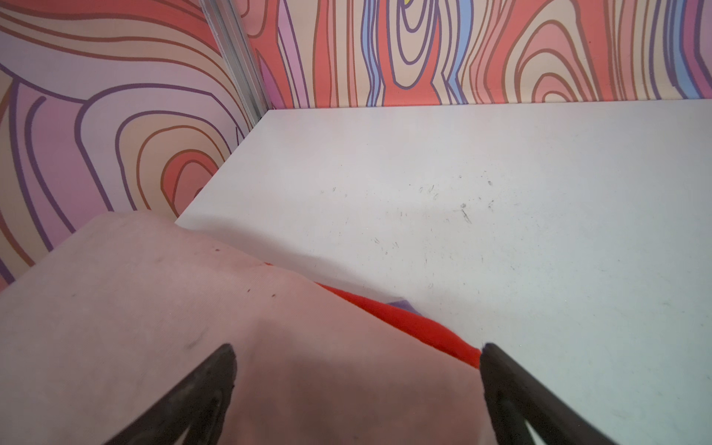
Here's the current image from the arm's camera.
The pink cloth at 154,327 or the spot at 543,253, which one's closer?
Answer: pink cloth at 154,327
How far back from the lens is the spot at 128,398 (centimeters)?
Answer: 10
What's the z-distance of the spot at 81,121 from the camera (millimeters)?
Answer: 238
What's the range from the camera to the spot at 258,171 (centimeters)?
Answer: 32
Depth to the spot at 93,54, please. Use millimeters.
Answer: 243
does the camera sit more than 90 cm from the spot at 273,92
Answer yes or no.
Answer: no
